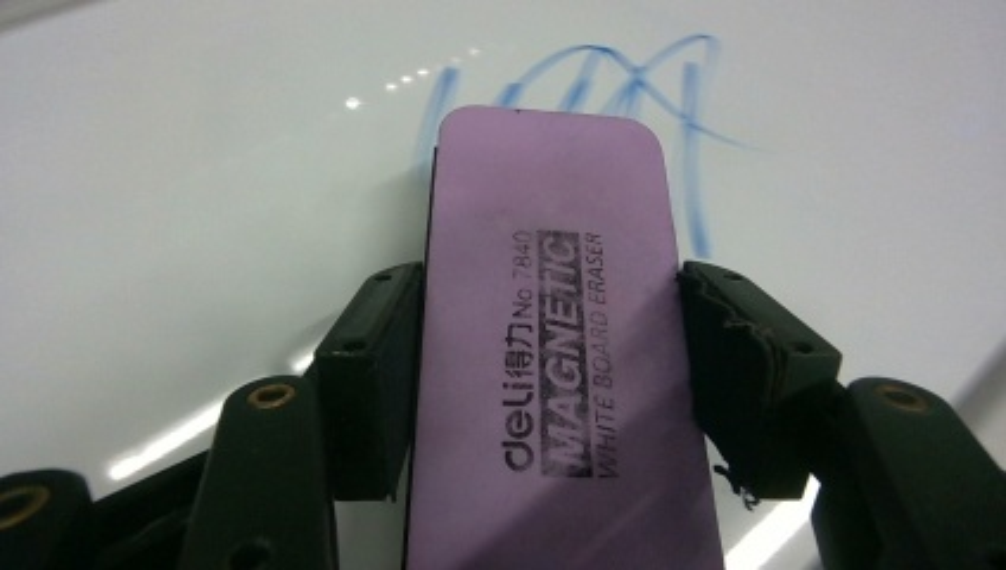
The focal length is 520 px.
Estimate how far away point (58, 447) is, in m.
0.105
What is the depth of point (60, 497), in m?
0.053
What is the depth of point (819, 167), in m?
0.155
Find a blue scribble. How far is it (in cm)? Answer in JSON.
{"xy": [637, 89], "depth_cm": 16.1}
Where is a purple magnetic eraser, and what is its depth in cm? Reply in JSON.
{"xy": [561, 469], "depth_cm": 7.5}
